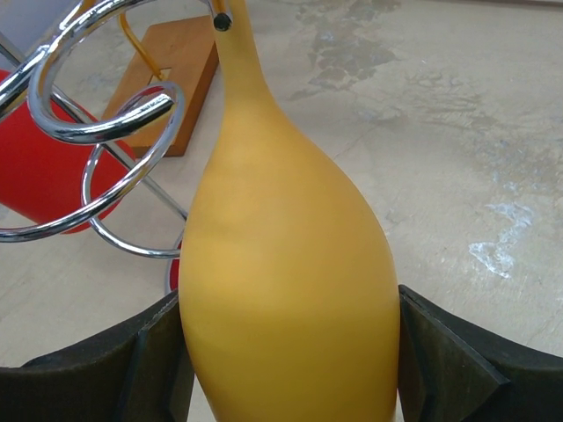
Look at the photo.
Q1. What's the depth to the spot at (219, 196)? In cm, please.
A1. Looks like 9.4 centimeters.

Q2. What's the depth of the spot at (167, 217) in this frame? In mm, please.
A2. Estimated at 378 millimeters.

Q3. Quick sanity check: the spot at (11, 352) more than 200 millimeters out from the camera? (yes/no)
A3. Yes

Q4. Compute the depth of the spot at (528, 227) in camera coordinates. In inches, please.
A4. The spot at (528, 227) sits about 10.3 inches away.

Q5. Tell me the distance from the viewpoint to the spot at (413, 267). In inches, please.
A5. 10.8 inches, roughly.

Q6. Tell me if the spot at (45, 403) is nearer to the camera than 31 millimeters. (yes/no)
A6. No

